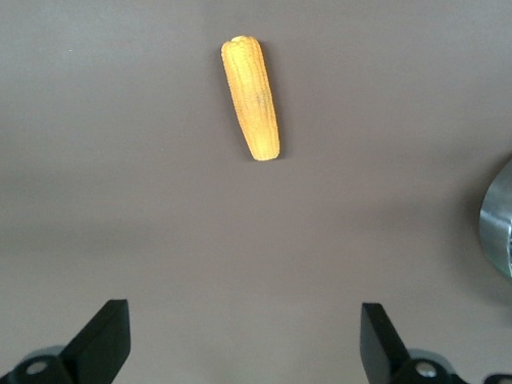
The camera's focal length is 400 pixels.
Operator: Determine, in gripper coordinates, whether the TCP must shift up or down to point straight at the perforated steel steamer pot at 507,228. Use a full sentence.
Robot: For pointing at the perforated steel steamer pot at 507,228, the required vertical shift in the gripper's frame is down.
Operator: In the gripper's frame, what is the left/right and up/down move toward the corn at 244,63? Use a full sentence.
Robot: To line the gripper up with the corn at 244,63 in its own frame, it should move 2.3 cm to the left and 14.7 cm up.
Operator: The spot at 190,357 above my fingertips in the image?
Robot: No.
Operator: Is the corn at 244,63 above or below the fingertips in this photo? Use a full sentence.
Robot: The corn at 244,63 appears above the fingertips in the photo.
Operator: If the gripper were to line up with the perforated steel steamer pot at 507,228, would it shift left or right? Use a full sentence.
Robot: Horizontally, the perforated steel steamer pot at 507,228 is offset from the gripper to the right.
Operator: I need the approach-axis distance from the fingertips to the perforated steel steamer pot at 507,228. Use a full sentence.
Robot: Along the gripper's pointing direction, the perforated steel steamer pot at 507,228 lies ahead of the fingertips by 31.1 cm.
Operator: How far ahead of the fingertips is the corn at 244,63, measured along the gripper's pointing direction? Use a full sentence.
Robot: Moving straight along its axis, the tool tip reaches the level of the corn at 244,63 after 32.5 cm.
